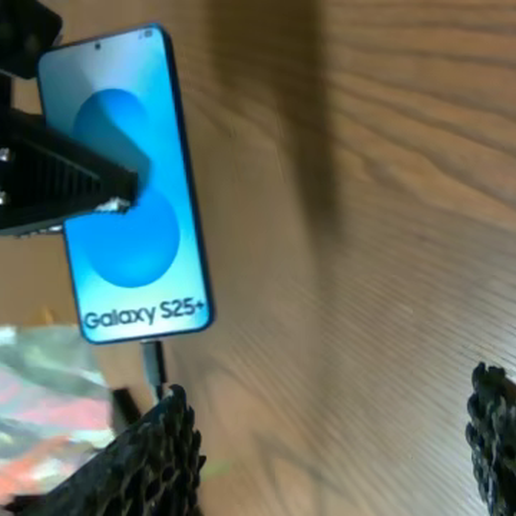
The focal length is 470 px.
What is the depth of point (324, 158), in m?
0.27
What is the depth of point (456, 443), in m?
0.21
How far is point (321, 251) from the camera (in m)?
0.28
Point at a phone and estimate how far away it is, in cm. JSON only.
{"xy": [106, 76], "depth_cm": 23.3}
